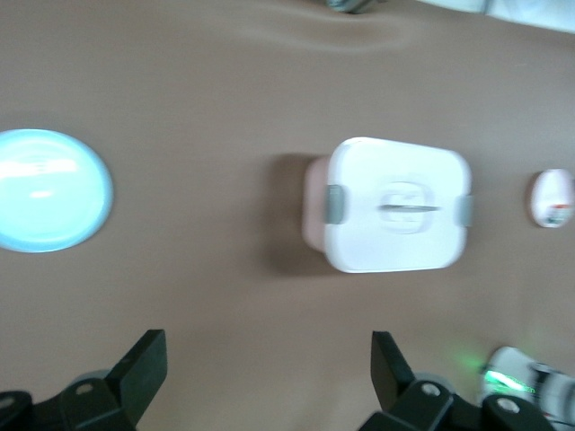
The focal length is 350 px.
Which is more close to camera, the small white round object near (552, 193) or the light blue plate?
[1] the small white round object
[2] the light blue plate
[2] the light blue plate
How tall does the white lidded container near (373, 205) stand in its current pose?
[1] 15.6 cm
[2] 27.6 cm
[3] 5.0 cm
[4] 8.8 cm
[1] 15.6 cm
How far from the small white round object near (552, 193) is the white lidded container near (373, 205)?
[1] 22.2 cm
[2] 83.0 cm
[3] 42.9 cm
[2] 83.0 cm
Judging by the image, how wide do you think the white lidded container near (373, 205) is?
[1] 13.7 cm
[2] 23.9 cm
[2] 23.9 cm
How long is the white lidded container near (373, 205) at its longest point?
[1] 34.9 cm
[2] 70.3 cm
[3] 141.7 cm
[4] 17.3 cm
[1] 34.9 cm
